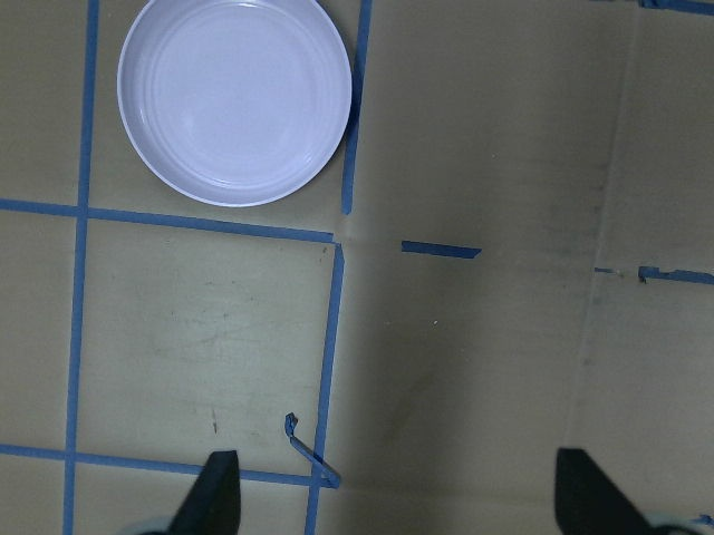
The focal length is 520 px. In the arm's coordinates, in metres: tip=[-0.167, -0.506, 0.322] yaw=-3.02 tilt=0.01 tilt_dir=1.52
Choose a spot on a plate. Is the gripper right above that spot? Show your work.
Plate: pixel (234, 89)
Spot straight below the gripper: (373, 292)
Error right in the image ≈ -0.121 m
Error up in the image ≈ 0.185 m
Image right, in the arm's axes = (cos(yaw), sin(yaw)) = (cos(-3.02), sin(-3.02)) = (-0.993, -0.121)
Image up, in the arm's axes = (-sin(yaw), cos(yaw)) = (0.121, -0.993)
Move = error right × image right + error up × image up = -0.121 × (-0.993, -0.121) + 0.185 × (0.121, -0.993) = (0.143, -0.169) m
New position = tip + move = (-0.167, -0.506) + (0.143, -0.169) = (-0.024, -0.675) m
Distance to move = √(0.143² + (-0.169)²) = 0.221 m
Lined up (within 0.02 m)? 0.221 ≥ 0.02, so no
